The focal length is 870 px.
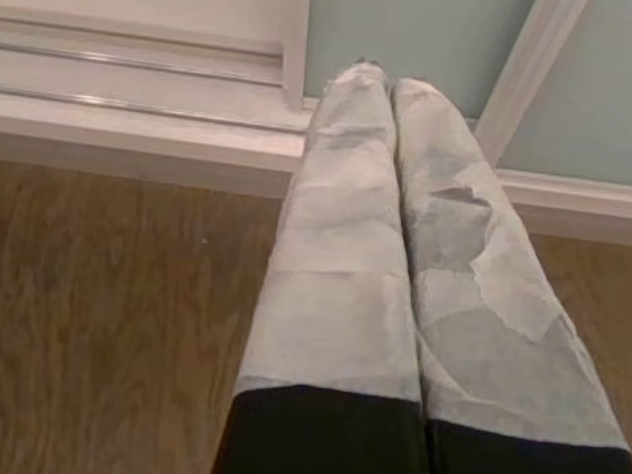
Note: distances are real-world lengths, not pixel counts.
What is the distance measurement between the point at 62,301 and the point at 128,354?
0.071m

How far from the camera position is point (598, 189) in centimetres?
68.5

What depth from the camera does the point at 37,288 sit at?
0.715 m

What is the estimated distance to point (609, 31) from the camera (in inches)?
19.68

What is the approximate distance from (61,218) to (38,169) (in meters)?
0.051

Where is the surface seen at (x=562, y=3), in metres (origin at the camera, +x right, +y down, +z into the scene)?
(0.138, -0.131, 0.478)

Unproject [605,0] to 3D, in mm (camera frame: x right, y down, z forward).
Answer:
(160, -131, 474)

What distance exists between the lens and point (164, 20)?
0.716 m

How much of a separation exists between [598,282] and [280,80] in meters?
0.317

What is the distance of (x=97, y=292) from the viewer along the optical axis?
717 mm

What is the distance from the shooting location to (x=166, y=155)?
0.720 meters

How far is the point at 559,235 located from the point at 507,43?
224 millimetres

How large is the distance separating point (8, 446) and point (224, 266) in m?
0.214

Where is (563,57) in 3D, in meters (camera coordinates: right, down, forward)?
(0.152, -0.111, 0.529)

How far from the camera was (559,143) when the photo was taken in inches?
24.83

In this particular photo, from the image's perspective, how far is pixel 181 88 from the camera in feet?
2.313

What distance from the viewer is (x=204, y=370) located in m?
0.702

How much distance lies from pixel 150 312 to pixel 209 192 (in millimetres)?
115
